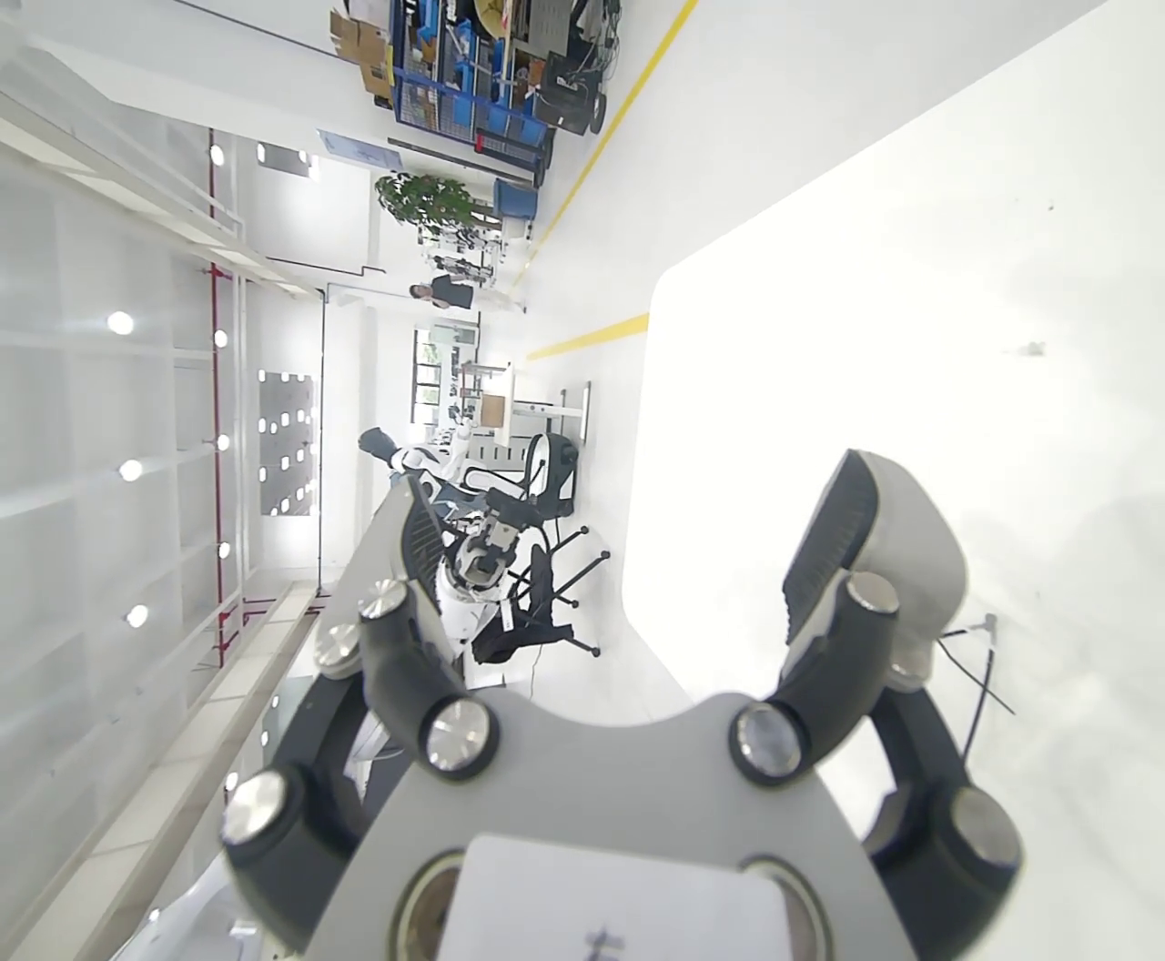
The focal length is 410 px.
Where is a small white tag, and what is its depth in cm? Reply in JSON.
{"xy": [528, 899], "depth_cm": 4.4}
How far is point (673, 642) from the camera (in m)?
0.558
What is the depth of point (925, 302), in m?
0.281
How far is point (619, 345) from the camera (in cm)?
254.2
